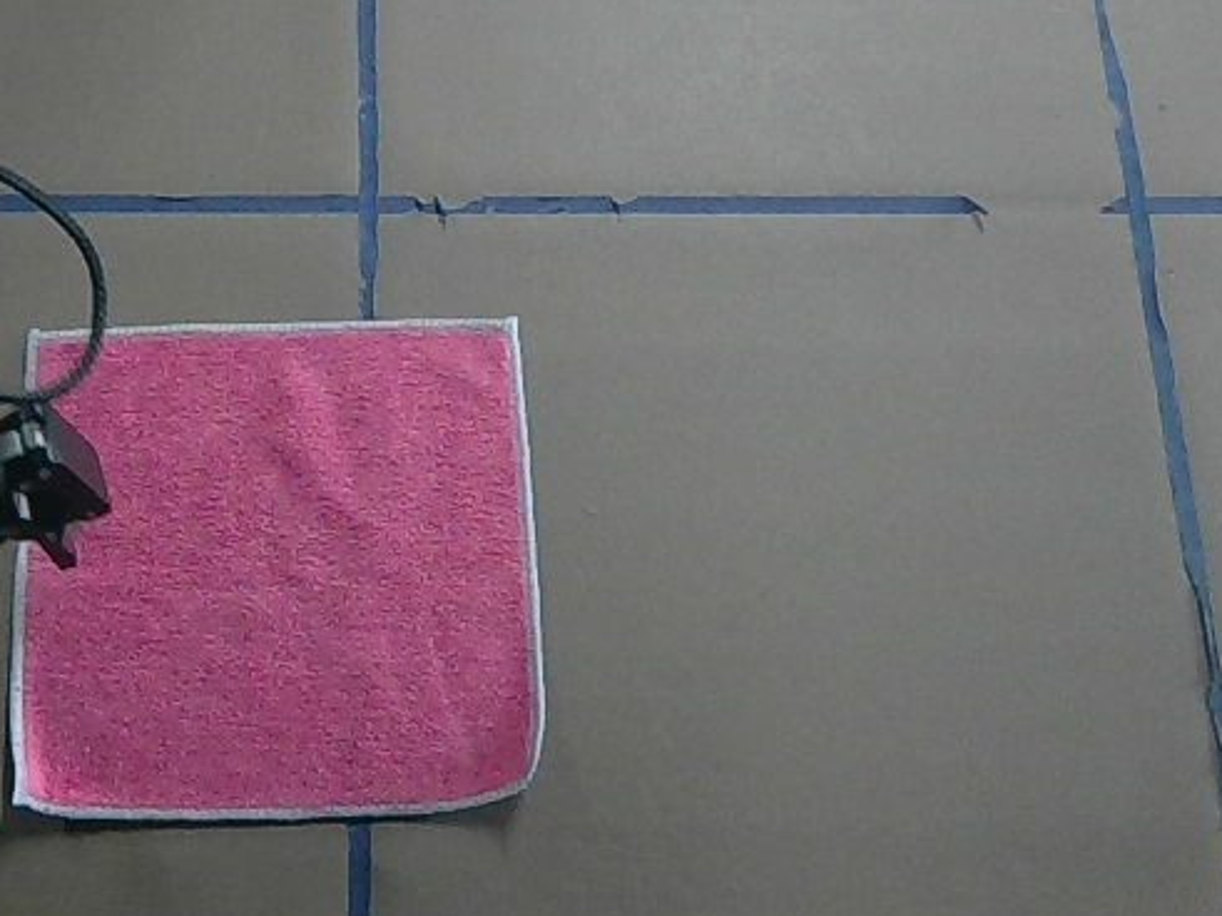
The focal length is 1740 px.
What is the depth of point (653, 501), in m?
0.846
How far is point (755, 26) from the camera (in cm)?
93.6
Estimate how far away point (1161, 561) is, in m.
0.833
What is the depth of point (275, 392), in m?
0.856
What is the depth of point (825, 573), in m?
0.829
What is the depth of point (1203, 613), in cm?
82.4
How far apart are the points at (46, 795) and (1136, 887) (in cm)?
49.2
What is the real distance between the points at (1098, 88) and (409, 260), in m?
0.383
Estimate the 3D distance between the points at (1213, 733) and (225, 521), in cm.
46.9
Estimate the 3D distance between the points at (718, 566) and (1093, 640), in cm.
17.9
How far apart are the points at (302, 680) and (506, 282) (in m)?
0.229
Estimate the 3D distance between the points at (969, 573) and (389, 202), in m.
0.341
